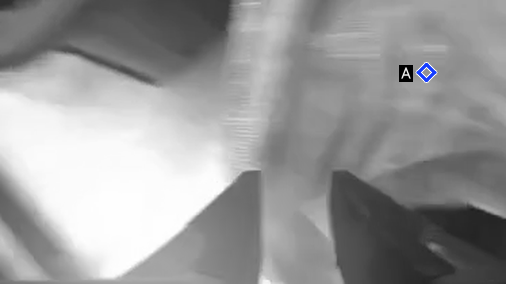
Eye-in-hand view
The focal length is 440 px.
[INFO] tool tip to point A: 214 mm
